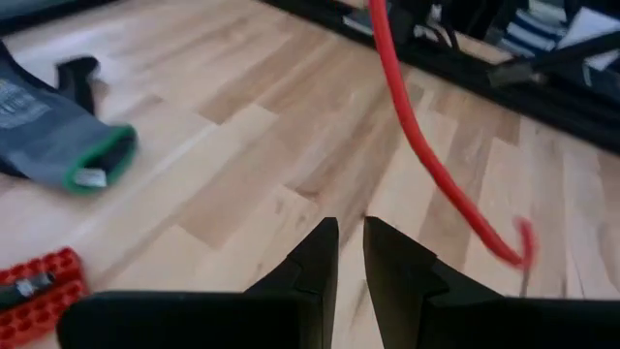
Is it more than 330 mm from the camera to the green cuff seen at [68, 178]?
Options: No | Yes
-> No
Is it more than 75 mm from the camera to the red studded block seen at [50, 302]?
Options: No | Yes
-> Yes
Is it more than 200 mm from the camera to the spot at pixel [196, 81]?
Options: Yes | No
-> Yes
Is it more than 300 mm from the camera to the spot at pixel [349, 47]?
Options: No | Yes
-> Yes
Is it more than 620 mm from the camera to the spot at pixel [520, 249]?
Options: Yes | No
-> No
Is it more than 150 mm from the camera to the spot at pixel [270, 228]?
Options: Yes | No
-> Yes
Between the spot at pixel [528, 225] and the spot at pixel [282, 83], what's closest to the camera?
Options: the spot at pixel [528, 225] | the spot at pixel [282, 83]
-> the spot at pixel [528, 225]
